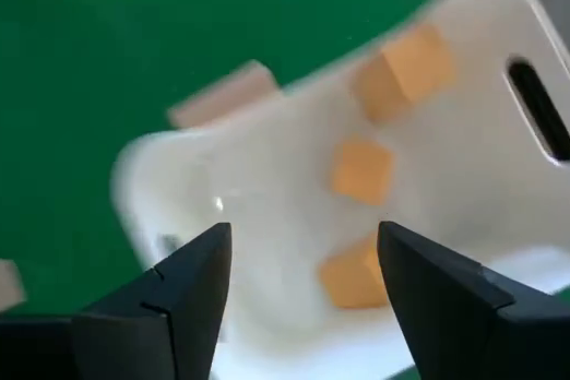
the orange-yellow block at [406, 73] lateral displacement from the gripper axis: right 50 mm
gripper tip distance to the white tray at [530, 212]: 167 mm
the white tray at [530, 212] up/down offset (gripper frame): down 33 mm
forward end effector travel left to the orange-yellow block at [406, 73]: 81 mm
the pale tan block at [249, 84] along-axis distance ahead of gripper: 137 mm
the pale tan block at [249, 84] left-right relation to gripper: left
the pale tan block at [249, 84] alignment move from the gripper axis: left 30 mm, then up 34 mm
